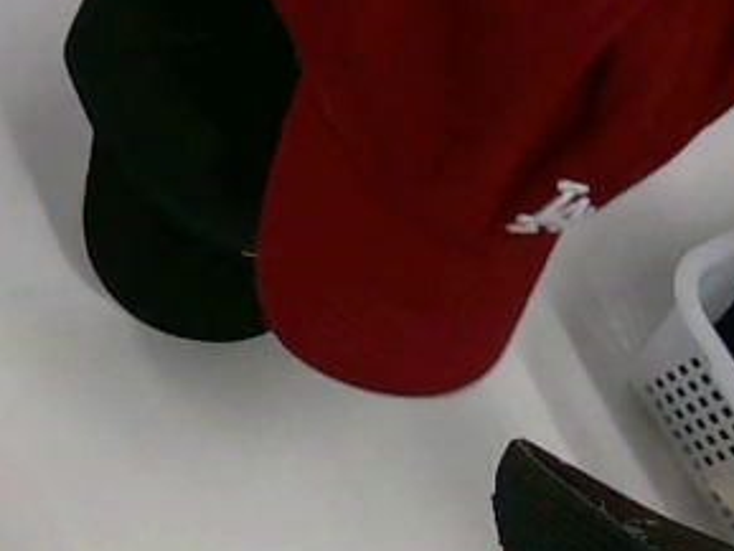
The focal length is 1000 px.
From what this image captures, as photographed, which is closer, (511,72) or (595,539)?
(595,539)

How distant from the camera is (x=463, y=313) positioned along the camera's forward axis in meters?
0.365

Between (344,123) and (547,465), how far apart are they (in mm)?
202

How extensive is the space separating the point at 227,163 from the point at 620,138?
172 mm

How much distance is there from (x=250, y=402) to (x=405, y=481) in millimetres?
98

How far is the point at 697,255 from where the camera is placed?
1.916ft

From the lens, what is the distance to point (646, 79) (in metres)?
0.298

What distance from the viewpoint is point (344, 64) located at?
305 millimetres

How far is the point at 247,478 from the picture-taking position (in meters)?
0.517

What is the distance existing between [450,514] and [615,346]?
179 mm

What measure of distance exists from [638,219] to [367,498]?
12.29 inches

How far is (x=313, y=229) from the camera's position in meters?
0.350

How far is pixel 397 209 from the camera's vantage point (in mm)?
335

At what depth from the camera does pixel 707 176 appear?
0.785m

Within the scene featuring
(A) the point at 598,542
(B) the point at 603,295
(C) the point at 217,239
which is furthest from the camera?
(B) the point at 603,295

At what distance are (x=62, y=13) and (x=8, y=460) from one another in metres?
0.298

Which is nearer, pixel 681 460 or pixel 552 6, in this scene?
pixel 552 6

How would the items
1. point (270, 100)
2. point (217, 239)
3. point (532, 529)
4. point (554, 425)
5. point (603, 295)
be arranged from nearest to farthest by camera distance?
point (532, 529), point (270, 100), point (217, 239), point (554, 425), point (603, 295)

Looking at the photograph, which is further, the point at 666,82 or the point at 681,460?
the point at 681,460

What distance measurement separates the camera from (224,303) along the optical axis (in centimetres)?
51.5

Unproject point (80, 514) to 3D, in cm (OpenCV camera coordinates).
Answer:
(-14.4, 11.9, 47.1)

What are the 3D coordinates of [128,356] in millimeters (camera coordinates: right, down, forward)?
(-131, 44, 522)

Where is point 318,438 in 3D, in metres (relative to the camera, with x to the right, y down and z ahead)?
(-0.028, 0.090, 0.546)
